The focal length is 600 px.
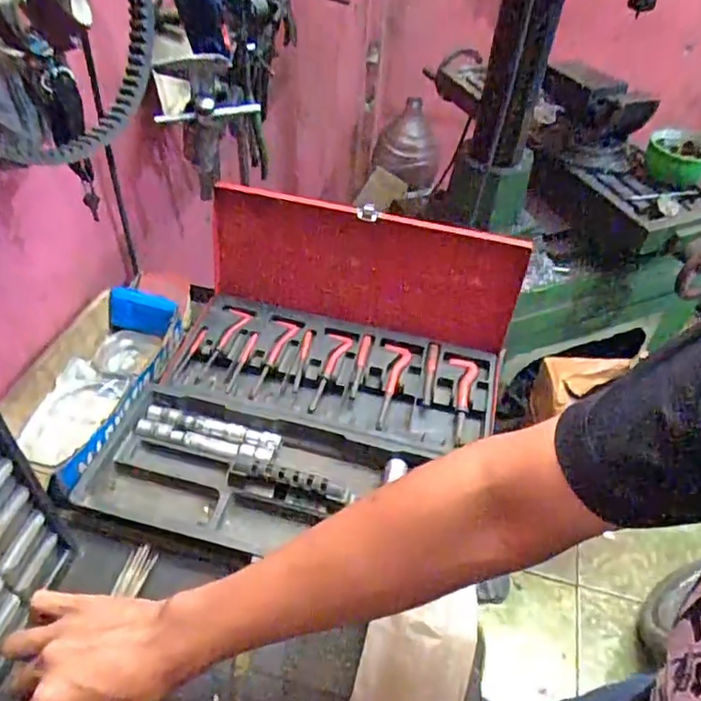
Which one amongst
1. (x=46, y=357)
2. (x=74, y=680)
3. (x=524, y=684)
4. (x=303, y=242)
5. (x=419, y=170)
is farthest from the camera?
(x=419, y=170)

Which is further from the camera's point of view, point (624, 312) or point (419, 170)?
point (419, 170)

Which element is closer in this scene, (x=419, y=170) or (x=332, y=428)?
(x=332, y=428)

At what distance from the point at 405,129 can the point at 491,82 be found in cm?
88.6

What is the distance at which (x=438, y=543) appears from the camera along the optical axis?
1.147ft

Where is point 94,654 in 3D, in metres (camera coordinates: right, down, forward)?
(-0.172, 0.203, 0.401)

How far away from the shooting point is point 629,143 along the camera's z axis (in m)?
1.215

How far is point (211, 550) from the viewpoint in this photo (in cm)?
56.5

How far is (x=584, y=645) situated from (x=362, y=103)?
166.8 cm

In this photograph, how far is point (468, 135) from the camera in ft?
4.078

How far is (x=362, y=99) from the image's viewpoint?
6.471 ft

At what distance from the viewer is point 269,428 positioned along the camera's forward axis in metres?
0.646

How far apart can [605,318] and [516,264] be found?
0.729 m

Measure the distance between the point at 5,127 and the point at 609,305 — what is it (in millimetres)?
1148

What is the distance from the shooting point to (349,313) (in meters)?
0.762

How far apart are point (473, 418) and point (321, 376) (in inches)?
7.21

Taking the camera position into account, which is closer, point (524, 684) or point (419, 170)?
point (524, 684)

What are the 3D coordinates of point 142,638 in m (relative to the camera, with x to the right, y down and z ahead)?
(-0.143, 0.198, 0.412)

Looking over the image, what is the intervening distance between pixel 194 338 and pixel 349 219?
0.231m

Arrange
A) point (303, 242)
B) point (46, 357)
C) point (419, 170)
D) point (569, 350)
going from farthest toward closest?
point (419, 170)
point (569, 350)
point (303, 242)
point (46, 357)

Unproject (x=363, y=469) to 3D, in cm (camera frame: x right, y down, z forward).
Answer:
(1.4, 12.5, 63.1)

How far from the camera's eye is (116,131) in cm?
73.7

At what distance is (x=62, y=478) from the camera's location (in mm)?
568
